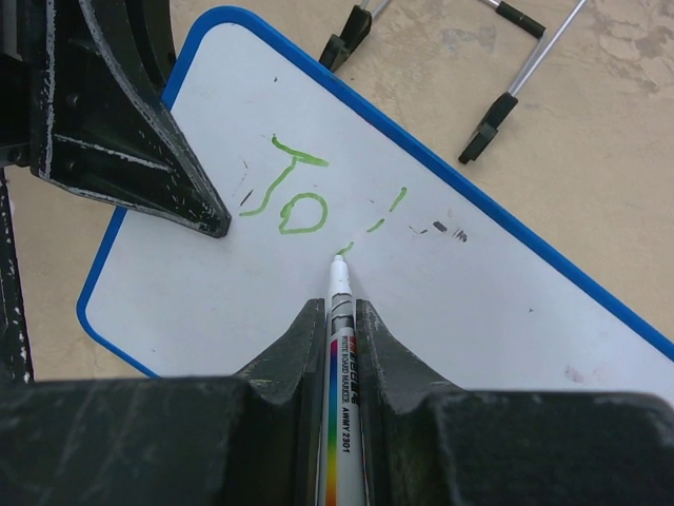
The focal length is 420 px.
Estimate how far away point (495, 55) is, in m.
0.40
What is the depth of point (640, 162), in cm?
38.5
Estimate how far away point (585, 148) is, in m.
0.38
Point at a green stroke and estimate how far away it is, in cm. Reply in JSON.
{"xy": [286, 211], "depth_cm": 19.0}
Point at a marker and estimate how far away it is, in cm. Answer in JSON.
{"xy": [342, 477], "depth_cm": 9.1}
